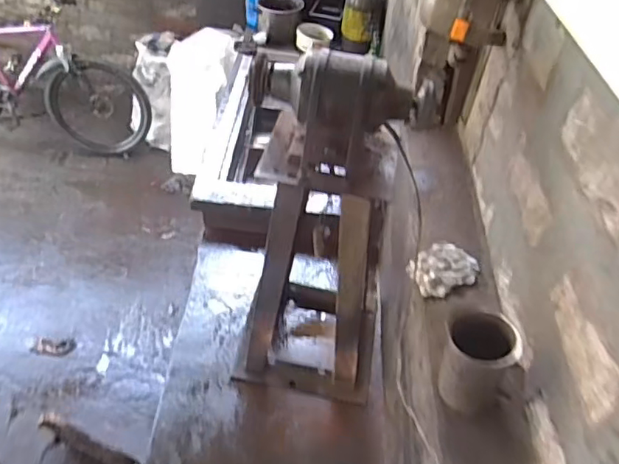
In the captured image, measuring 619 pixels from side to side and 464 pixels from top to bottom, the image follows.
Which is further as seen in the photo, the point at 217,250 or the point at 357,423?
the point at 217,250

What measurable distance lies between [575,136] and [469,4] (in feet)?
1.29

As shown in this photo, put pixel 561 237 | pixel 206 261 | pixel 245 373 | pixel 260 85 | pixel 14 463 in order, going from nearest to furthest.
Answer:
pixel 561 237
pixel 260 85
pixel 14 463
pixel 245 373
pixel 206 261

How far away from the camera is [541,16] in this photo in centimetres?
126.2

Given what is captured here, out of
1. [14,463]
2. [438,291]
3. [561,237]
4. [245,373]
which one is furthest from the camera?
[245,373]

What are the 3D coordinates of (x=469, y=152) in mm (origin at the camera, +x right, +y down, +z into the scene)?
(504, -250, 1718)

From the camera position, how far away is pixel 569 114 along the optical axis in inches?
42.84

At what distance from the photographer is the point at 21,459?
1517mm

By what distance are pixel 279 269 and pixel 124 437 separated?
55.96 inches

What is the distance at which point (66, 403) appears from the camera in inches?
101.39

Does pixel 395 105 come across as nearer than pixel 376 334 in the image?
Yes

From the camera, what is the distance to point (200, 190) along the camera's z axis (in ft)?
7.14

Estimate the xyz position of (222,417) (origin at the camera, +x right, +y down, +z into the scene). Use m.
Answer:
(-0.264, 0.567, 1.656)

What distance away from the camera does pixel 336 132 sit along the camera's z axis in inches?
47.62

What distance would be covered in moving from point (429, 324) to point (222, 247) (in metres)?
1.12

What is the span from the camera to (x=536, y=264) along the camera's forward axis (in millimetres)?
1160

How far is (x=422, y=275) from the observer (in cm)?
138.8

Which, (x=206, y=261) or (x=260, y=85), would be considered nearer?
(x=260, y=85)

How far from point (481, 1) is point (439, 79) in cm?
61.1

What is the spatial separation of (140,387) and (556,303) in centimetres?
220.1

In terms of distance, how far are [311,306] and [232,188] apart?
2.018ft

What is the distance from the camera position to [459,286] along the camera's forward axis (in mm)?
1427

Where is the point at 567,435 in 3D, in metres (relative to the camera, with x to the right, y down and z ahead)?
(0.450, 0.356, 0.949)
